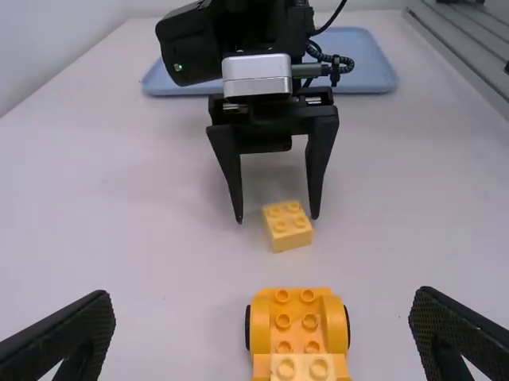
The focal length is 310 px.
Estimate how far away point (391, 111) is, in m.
0.402
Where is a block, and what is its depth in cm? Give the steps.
Location: (287, 222)
Edge pixels: (283, 202), (294, 248)
Apparent size = √((294 - 283)² + (248 - 202)²) = 47 px
Physical size ≈ 3.9 cm
Distance from the camera = focal length · physical size / apparent size = 310 · 3.9 / 47 = 25.7 cm
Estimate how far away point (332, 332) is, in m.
0.172
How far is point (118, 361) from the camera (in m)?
0.191
